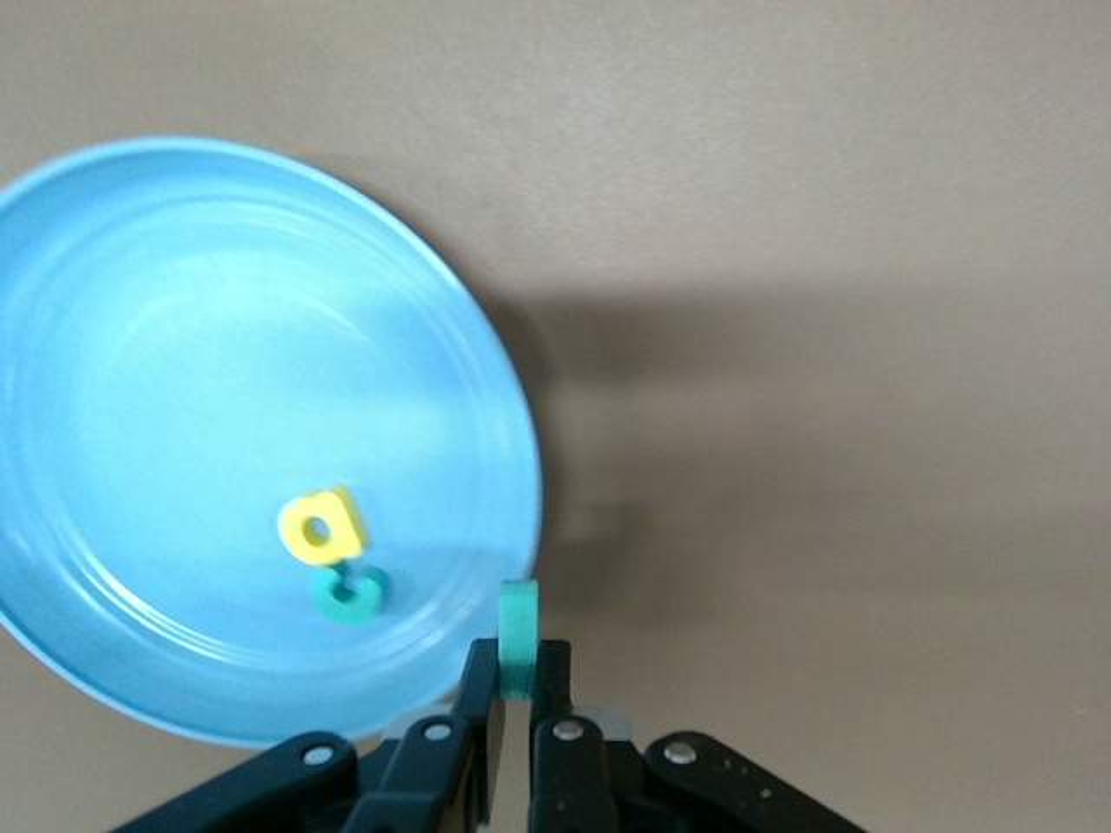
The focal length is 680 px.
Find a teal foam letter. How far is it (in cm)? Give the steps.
Pixel: (518, 634)
Endpoints: (519, 582), (519, 700)
Span in pixels = 700 - 582 = 118 px
Physical span ~ 2.7 cm
Distance from the camera = focal length * physical span / span in pixels = 680 * 2.7 / 118 = 15.6 cm
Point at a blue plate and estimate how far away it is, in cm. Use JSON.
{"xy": [158, 311], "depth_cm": 21.3}
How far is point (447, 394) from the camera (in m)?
0.212
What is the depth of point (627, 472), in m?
0.224
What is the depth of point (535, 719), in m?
0.126
